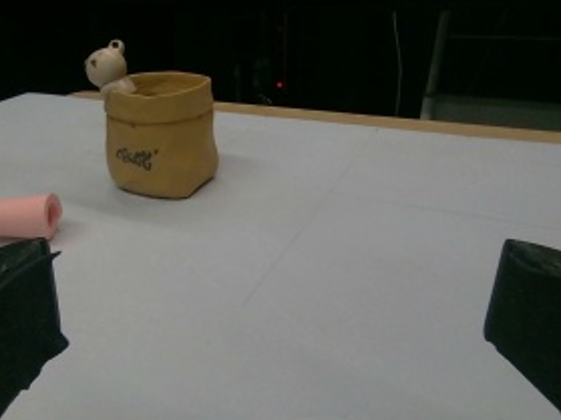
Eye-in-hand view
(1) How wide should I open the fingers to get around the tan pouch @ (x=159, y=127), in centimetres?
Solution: 7.7 cm
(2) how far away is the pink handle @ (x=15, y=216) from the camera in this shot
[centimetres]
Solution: 27.0 cm
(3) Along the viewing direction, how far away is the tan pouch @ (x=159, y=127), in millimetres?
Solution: 292 mm
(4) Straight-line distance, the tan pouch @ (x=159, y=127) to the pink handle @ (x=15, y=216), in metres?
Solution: 0.108 m
